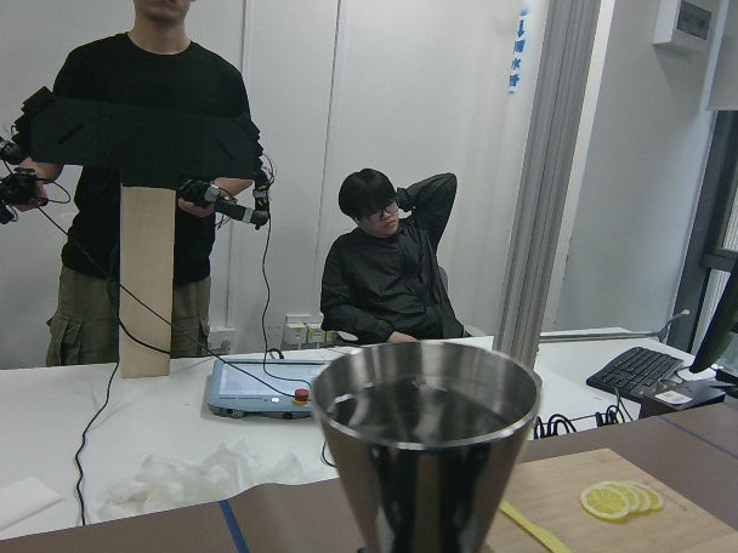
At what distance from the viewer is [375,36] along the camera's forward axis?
2616mm

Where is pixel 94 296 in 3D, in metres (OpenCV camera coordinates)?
(-0.711, 0.052, 1.469)

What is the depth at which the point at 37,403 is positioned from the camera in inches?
40.50

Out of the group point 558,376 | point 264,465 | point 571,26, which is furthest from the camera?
point 558,376

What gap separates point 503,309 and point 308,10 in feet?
6.895

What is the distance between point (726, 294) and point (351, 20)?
201.2 centimetres

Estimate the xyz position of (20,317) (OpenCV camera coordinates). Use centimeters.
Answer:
(-134.7, 15.7, 219.1)

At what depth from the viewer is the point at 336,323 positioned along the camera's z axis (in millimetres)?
1986

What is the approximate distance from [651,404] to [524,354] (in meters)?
0.591

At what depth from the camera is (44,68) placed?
2.072 m

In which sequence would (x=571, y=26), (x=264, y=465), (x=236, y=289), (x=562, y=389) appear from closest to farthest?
1. (x=571, y=26)
2. (x=264, y=465)
3. (x=562, y=389)
4. (x=236, y=289)

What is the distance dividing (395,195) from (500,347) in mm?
1401

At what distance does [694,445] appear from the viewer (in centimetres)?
92.9

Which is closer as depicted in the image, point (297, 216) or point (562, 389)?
point (562, 389)

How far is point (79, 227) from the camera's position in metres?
1.473

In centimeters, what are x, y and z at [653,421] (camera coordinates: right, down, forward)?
(51.2, 26.1, 100.6)

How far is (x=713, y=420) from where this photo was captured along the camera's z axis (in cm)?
103.8

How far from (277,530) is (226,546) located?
0.055m

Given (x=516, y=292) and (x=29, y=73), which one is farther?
(x=29, y=73)

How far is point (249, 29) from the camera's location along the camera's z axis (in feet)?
7.709

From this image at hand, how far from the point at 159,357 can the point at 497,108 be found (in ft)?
7.901

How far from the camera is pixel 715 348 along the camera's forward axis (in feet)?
4.041

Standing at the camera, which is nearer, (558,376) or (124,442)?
(124,442)
